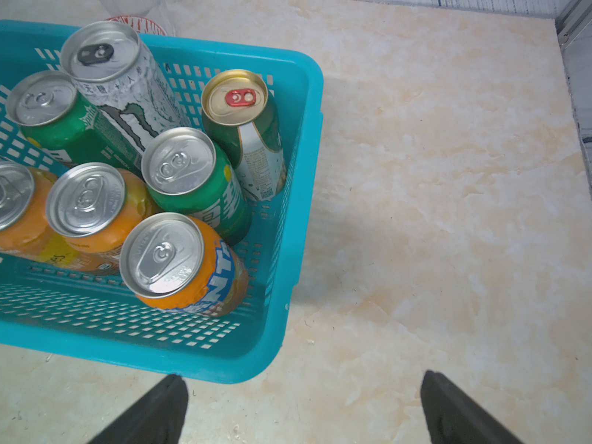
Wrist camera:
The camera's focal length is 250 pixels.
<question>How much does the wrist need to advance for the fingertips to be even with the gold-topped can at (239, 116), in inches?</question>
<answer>5.8 in more.</answer>
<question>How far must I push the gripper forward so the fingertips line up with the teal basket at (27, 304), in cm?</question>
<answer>Approximately 9.6 cm.</answer>
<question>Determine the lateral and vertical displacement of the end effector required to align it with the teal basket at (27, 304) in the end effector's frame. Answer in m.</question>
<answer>The gripper should go 0.233 m to the left and 0.053 m down.</answer>
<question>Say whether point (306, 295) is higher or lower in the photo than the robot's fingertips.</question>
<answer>In the photo, point (306, 295) appears higher than the robot's fingertips.</answer>
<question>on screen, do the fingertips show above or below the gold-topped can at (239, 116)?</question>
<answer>The fingertips appear below the gold-topped can at (239, 116) in the picture.</answer>
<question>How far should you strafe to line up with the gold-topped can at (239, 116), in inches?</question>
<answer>Roughly 2.1 in to the left.</answer>
